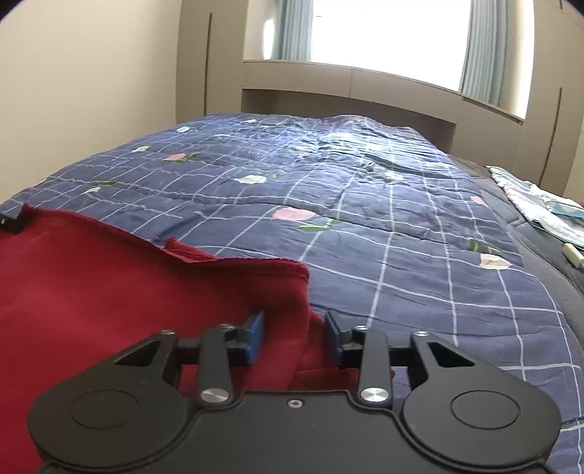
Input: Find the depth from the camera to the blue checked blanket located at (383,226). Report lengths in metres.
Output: 0.305 metres
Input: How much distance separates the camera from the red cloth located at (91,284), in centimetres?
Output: 14.6 centimetres
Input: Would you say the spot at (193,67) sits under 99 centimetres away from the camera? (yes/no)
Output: no
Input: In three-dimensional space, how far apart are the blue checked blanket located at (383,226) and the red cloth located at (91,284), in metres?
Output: 0.293 metres
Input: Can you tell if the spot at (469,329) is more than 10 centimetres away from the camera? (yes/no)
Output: yes
